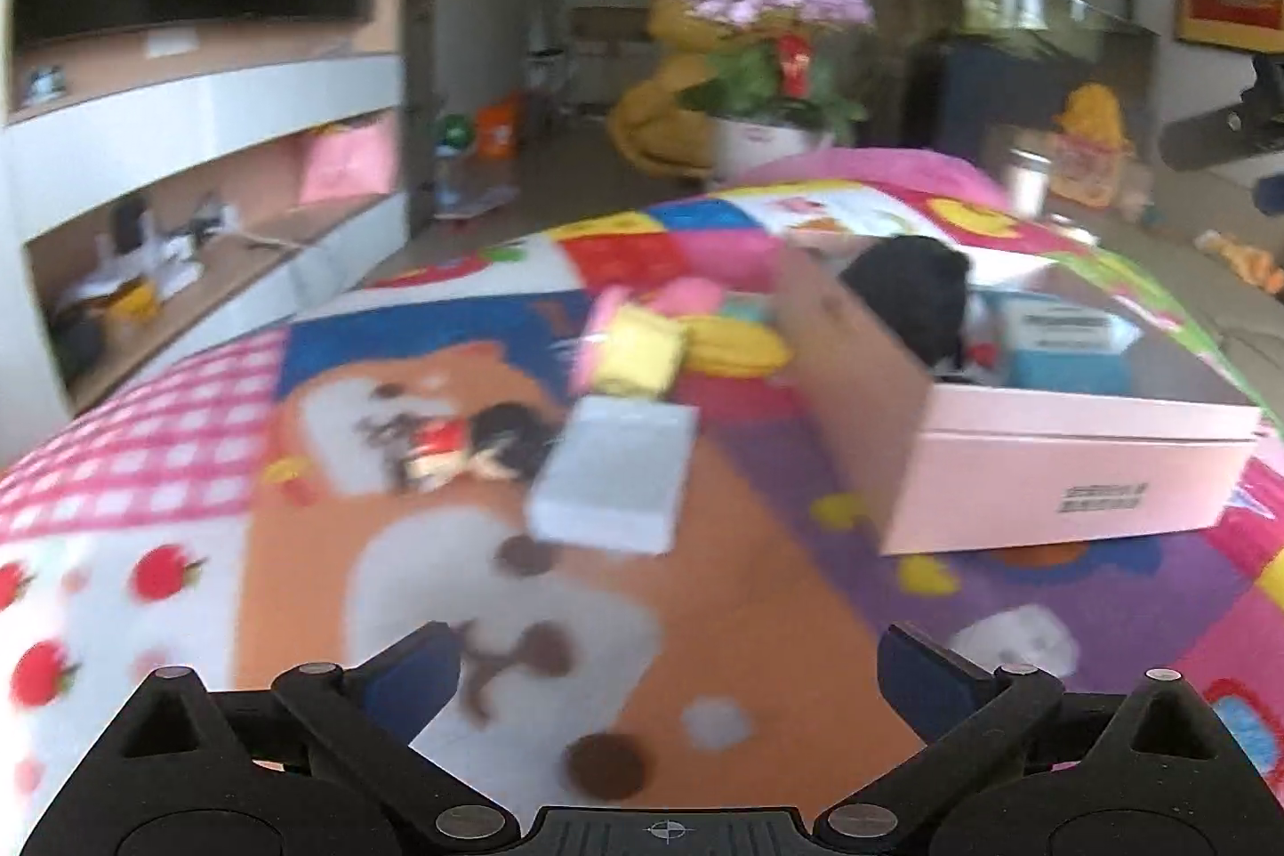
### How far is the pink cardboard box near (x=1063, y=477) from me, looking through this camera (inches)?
approx. 8.5 in

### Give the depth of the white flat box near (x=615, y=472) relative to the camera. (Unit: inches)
approx. 9.4 in

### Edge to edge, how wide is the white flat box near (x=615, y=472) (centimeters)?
approx. 5.1 cm

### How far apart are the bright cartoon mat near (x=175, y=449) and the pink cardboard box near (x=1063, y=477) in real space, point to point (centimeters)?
approx. 38.2 cm

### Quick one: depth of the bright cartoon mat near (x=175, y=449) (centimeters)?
approx. 25.5 cm

